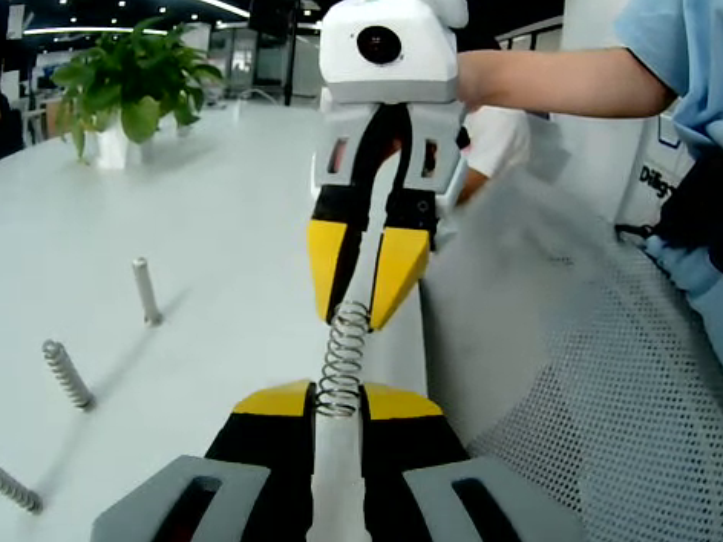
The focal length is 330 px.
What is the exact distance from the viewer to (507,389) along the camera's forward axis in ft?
0.68

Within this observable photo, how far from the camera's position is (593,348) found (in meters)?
0.17

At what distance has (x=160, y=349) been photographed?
0.674ft

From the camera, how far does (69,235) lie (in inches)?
11.28

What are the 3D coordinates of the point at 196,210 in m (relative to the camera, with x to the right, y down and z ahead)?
(-0.225, -0.081, 0.398)

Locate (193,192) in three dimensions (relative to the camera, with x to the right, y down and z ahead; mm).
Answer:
(-261, -121, 449)

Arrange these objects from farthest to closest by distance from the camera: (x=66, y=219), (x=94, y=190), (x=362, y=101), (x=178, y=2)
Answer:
(x=178, y=2), (x=94, y=190), (x=66, y=219), (x=362, y=101)

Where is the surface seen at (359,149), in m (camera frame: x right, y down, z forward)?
(0.000, -0.068, 0.173)

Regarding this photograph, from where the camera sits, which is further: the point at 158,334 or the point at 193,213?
the point at 193,213

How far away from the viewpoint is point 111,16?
2.93 metres

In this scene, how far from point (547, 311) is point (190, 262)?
32.8cm

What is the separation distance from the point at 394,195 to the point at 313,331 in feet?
0.47

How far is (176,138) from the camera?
0.72 meters

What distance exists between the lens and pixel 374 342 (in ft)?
0.86

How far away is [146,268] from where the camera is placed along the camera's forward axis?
19.9 cm

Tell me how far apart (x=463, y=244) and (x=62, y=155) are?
0.94 m

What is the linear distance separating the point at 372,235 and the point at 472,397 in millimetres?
256

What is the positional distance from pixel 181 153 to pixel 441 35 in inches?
26.61

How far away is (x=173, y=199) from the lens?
0.41 meters

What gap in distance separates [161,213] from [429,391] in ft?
1.28

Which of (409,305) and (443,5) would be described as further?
(409,305)

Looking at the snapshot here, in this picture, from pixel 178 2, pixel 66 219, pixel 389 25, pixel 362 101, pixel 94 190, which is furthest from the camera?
pixel 178 2

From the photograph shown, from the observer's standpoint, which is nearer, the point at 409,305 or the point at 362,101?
the point at 362,101
